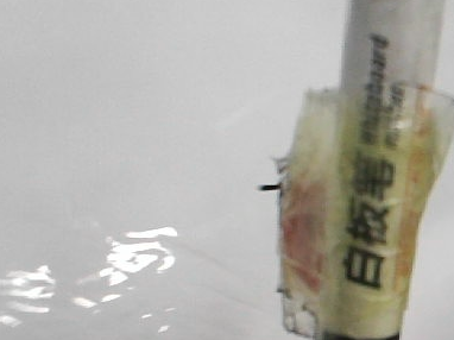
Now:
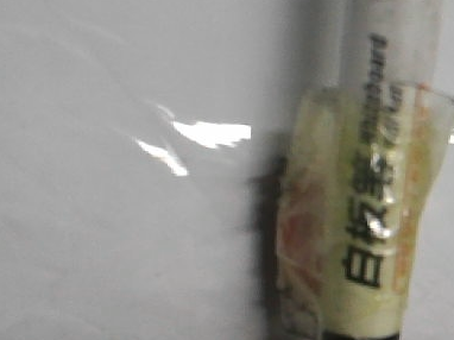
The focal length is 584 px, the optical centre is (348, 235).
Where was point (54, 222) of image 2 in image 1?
out of view
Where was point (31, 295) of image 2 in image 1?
out of view
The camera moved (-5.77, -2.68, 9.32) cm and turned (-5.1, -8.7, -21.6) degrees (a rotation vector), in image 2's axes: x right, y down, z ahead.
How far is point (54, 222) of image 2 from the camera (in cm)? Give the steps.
In image 1: out of view, so can't triangulate
Estimated depth ≈ 9.9 cm
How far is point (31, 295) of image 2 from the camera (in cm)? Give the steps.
In image 1: out of view, so can't triangulate
Estimated depth ≈ 10.0 cm
